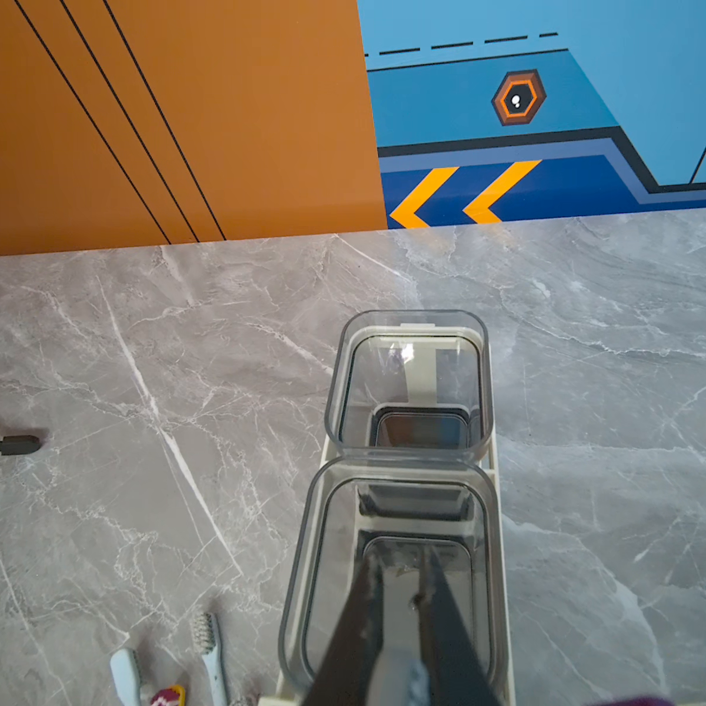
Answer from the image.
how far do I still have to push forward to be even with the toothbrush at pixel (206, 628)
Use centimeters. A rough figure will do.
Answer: 7
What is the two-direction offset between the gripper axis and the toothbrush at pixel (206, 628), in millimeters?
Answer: left: 112, then down: 149
